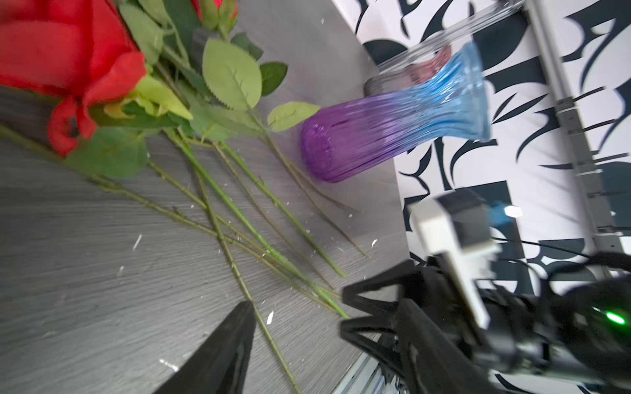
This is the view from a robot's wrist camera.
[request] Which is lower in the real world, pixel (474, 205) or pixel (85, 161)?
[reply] pixel (85, 161)
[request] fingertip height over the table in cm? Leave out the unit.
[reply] 13.1
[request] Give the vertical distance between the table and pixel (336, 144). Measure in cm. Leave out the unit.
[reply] 5.8
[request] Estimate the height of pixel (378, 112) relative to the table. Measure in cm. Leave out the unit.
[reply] 11.7
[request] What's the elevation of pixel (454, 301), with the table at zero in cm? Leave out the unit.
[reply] 16.7
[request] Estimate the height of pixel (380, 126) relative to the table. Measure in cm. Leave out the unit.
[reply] 11.7
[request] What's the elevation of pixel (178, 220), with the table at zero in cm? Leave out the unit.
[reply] 0.0
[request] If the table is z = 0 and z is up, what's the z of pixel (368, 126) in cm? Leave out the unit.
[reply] 10.2
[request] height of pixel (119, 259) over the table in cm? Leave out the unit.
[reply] 0.0
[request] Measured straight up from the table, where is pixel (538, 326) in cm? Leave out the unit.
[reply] 21.8
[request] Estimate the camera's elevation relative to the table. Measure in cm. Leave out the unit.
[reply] 19.2
